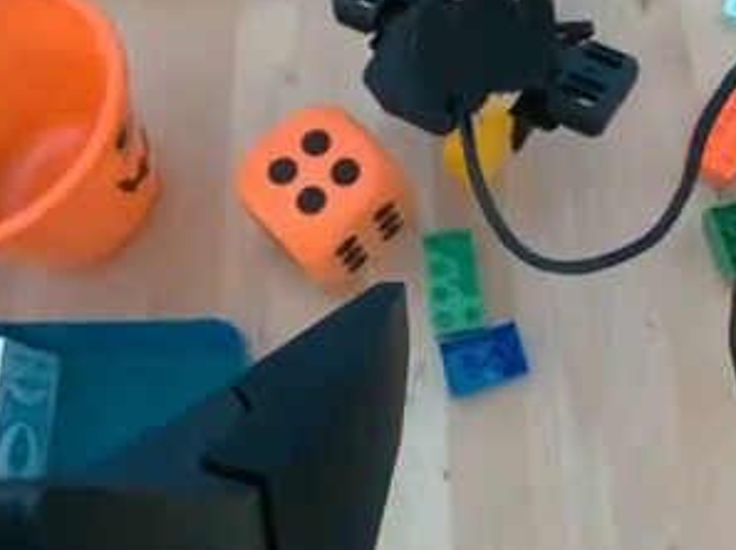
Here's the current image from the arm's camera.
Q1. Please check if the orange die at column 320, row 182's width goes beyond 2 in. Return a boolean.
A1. true

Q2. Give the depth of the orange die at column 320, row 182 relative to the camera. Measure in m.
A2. 0.456 m

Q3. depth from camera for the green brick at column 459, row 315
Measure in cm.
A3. 48.3 cm

